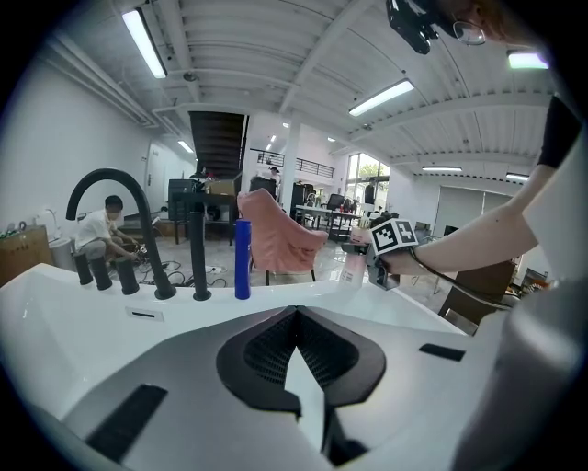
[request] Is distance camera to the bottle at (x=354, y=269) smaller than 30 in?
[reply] yes
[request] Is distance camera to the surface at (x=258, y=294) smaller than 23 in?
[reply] yes
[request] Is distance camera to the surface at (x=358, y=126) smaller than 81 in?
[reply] no
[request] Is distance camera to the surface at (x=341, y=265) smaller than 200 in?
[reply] yes
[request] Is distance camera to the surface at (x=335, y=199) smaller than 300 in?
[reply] yes
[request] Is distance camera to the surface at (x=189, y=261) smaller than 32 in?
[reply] no
